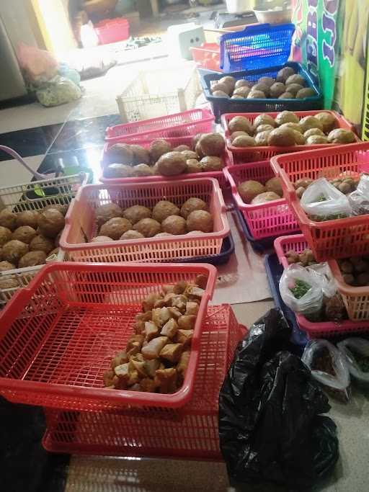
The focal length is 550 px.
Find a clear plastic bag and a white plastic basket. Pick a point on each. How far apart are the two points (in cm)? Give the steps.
Clear plastic bag: pixel (329, 368), depth ≈ 104.0 cm
White plastic basket: pixel (159, 93), depth ≈ 195.2 cm
Difference in the image plane ≈ 84.8 cm
Depth difference = 195.2 − 104.0 = 91.2 cm
Total distance = √(difference in the image plane² + depth difference²) = √(84.8² + 91.2²) = 124.5 cm
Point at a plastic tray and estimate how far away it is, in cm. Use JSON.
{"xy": [158, 426], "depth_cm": 98.3}
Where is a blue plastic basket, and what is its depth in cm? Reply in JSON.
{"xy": [261, 103], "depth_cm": 158.6}
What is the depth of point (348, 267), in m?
1.052
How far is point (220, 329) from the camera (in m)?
1.064
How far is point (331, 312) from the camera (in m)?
1.058
